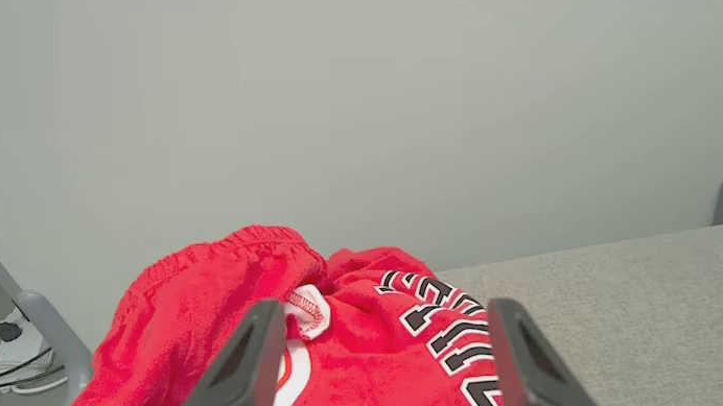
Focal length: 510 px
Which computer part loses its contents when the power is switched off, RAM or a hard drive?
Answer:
RAM
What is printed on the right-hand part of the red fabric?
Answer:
Dark letters with white outlines
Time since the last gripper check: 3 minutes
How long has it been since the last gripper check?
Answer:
It has been 3 minutes since the last gripper check.
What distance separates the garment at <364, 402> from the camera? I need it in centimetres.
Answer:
21.2 cm
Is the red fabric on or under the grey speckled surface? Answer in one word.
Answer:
On
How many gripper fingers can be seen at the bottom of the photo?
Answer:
There are two gripper fingers.
